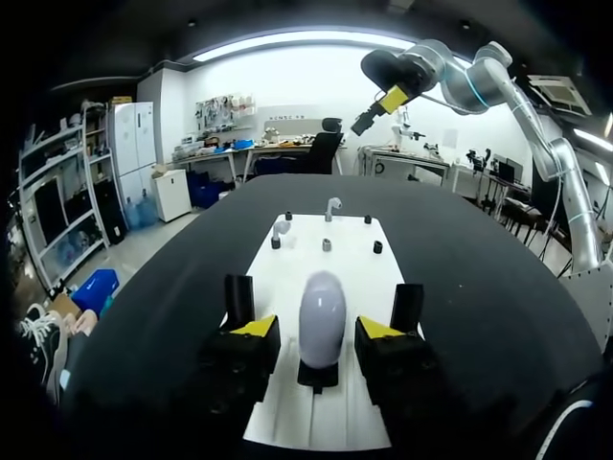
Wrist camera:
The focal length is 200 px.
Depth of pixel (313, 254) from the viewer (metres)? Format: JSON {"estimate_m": 0.23}
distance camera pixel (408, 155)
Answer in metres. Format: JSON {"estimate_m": 2.02}
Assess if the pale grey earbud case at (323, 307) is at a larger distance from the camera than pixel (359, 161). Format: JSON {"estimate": false}
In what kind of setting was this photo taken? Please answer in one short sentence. The photo was taken indoors in what appears to be a laboratory or workshop.
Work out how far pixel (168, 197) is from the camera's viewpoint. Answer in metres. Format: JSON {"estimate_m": 1.98}
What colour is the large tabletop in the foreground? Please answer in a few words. Dark grey or black.
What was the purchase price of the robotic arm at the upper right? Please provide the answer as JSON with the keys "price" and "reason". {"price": null, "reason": "The purchase price of the robotic arm cannot be determined from the photo."}
